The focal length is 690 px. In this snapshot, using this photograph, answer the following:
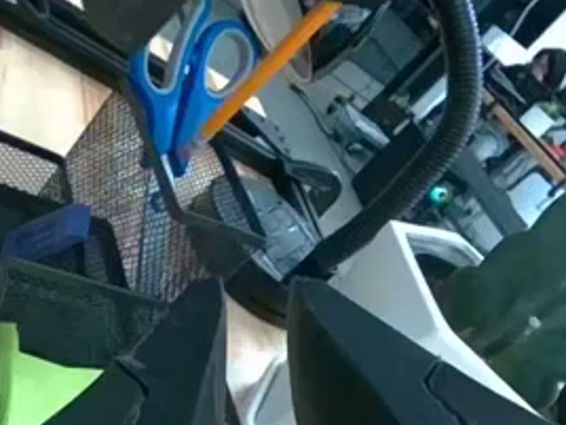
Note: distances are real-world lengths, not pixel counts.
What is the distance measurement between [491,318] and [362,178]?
3436mm

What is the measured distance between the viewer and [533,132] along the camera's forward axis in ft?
11.900

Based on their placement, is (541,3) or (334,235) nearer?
(334,235)

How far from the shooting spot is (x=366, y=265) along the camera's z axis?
334mm

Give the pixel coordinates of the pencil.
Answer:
(286, 49)

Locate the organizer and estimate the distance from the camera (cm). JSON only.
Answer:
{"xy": [85, 250], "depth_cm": 31.0}

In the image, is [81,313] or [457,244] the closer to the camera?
[81,313]

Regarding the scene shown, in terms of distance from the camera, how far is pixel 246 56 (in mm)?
369

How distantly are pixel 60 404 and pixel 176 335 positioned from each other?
0.729 ft

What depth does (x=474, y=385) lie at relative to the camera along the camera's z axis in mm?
74

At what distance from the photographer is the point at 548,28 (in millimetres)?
3830

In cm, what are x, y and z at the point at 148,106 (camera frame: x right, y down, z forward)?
(-6.7, -5.2, 33.3)

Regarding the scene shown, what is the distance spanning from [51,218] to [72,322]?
0.182 ft

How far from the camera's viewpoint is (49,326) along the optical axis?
0.926 ft

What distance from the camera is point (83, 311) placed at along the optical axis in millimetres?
286

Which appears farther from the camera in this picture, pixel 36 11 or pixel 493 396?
pixel 36 11

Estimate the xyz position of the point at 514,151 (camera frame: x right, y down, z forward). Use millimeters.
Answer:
(1210, -328, 3787)

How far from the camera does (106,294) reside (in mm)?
284

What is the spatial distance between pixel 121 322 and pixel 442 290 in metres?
0.151
